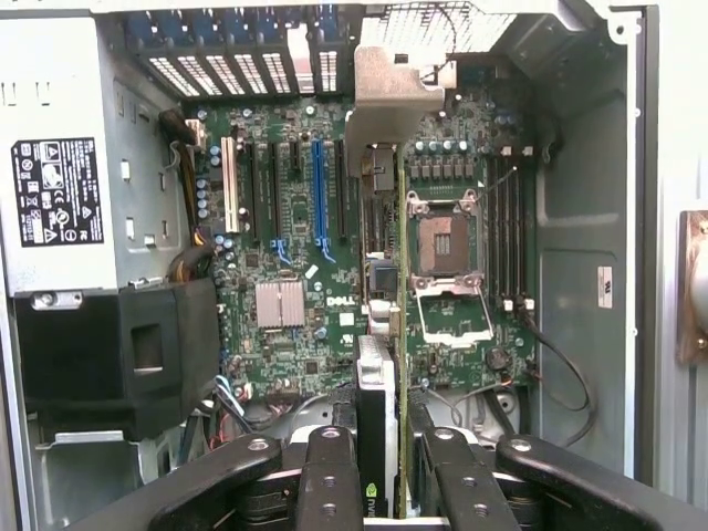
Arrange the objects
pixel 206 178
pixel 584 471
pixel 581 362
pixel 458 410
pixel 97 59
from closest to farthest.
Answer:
pixel 584 471
pixel 97 59
pixel 581 362
pixel 206 178
pixel 458 410

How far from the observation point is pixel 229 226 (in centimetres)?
39.7

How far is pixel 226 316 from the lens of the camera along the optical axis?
41.7 centimetres

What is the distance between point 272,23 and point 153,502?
11.65 inches

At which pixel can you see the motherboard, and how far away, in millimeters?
(300, 253), 414 millimeters

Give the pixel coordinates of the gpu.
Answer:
(379,332)

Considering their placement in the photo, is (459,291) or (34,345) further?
(459,291)

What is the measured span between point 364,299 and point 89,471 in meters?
0.265

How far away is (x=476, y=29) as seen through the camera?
0.328m

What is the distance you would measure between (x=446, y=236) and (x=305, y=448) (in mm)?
335

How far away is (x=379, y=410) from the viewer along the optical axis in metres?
0.123

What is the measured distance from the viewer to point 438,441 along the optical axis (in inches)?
4.04

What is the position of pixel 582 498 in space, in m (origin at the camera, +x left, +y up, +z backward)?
(-0.045, -0.044, -0.084)

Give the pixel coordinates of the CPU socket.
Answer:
(443, 238)

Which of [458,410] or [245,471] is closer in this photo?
[245,471]

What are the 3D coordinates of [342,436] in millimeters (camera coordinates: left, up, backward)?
(3, -41, -106)

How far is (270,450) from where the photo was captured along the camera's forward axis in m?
0.097

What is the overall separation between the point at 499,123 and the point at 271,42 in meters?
0.227

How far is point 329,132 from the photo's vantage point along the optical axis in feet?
1.339

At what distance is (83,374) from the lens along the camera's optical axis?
270 mm
